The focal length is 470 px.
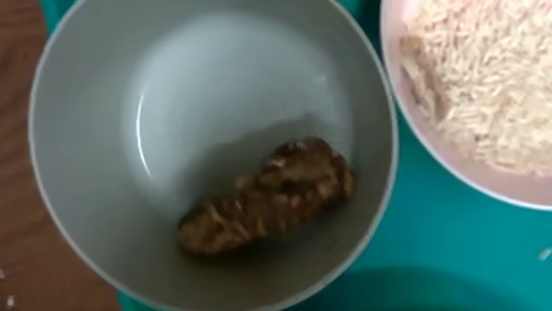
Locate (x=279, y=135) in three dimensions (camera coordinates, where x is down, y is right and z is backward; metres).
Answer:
(-0.008, 0.002, -0.193)

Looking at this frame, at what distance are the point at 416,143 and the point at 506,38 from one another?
53 mm

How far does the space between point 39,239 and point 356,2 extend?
0.572ft

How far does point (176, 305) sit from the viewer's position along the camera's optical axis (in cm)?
16.5

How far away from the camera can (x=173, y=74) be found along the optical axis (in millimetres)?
196

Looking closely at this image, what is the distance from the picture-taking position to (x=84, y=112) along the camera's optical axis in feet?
0.586

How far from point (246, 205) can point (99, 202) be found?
5.4 centimetres

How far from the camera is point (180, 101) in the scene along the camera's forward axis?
19.9 cm

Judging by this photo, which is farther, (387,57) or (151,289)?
(151,289)

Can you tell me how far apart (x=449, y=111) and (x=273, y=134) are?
2.73 inches

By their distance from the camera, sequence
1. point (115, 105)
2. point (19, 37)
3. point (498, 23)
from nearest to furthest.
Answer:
point (498, 23), point (115, 105), point (19, 37)

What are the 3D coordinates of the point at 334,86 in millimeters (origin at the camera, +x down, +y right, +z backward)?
(-26, 23, -181)

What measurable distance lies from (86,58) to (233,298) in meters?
0.097

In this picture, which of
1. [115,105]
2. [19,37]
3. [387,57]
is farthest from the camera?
[19,37]

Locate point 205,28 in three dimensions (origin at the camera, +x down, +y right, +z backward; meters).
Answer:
(-0.049, -0.027, -0.187)

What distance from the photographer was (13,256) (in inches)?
8.90

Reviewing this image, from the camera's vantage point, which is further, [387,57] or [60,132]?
[60,132]

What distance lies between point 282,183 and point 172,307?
5.7cm

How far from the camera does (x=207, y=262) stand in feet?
0.614

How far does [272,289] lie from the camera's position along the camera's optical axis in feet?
0.543

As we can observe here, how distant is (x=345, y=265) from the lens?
15.3 centimetres

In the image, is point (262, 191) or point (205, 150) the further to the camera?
point (205, 150)

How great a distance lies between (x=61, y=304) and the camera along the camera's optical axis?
226 millimetres
